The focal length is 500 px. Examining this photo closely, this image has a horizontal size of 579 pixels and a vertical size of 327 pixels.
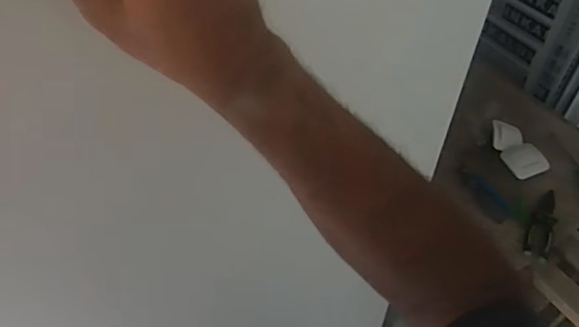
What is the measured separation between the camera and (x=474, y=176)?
1066 mm

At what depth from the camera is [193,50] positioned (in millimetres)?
237

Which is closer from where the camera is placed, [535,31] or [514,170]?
[514,170]

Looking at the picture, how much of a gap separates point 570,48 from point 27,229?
122.5cm

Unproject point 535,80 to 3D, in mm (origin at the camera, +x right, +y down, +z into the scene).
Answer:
(656, -219, 1328)

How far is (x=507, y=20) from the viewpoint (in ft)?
4.344

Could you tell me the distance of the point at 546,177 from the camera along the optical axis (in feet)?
3.508

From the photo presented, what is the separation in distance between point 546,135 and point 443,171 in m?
0.255

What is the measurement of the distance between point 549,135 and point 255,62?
1063mm

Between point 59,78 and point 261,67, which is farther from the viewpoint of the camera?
point 59,78

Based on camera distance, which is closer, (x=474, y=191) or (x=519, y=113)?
(x=474, y=191)

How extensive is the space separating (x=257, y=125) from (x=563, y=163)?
1.008 meters

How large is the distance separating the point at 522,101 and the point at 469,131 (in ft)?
0.643

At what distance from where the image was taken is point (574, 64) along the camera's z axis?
1.227 meters

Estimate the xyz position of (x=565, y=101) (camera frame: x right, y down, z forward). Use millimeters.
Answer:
(725, -163, 1311)

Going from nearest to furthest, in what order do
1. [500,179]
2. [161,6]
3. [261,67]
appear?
[161,6] → [261,67] → [500,179]

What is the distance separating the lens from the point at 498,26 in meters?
1.358

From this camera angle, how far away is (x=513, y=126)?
1.141 meters

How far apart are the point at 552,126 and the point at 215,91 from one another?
3.549ft

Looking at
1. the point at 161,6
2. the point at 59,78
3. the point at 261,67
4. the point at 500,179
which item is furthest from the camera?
the point at 500,179

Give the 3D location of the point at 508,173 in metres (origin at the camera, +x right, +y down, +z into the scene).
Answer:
(0.466, 0.022, 1.059)

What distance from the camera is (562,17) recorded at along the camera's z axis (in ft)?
3.867

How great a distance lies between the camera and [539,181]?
107.5 cm
